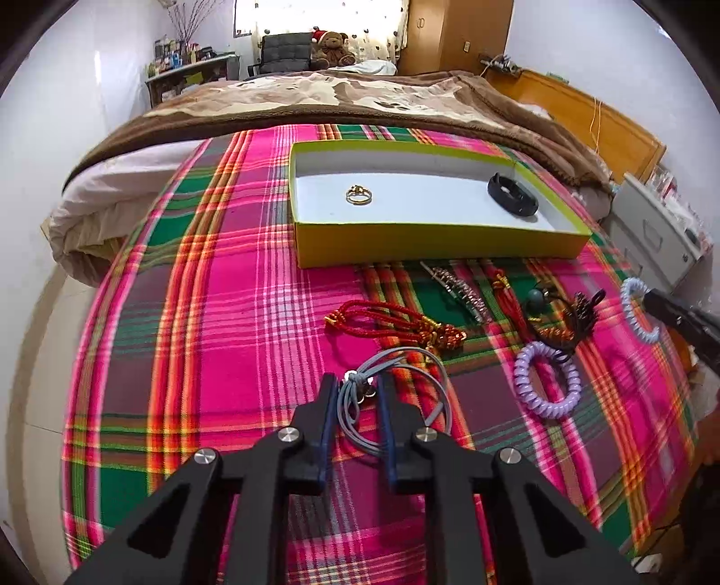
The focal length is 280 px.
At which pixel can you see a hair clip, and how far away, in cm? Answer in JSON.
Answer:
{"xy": [456, 288], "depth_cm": 16.7}

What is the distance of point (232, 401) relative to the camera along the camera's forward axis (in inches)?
4.60

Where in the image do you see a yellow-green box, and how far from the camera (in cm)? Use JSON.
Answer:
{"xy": [432, 245], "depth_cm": 17.1}

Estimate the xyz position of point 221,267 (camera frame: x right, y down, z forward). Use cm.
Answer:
(-8.8, -2.8, 16.5)

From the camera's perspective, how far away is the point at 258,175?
24.4 centimetres

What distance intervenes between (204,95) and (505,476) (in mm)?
1260

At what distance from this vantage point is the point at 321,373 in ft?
0.430

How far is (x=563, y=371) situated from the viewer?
137 mm

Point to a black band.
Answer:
(513, 193)

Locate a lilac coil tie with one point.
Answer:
[546,380]

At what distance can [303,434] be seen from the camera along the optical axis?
0.079m

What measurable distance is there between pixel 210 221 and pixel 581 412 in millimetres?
302

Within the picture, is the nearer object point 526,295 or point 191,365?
point 191,365

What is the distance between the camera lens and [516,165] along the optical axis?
10.81 inches

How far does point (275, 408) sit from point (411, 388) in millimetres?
65

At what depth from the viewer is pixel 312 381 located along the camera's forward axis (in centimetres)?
12.8

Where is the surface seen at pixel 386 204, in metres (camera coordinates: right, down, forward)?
(0.026, -0.088, 0.219)

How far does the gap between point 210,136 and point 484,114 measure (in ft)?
3.964

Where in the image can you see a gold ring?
(358, 195)

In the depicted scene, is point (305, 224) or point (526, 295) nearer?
point (305, 224)

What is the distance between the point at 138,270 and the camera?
0.511 feet

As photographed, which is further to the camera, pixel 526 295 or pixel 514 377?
pixel 526 295

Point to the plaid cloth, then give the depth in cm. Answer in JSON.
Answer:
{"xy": [202, 315], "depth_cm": 14.2}
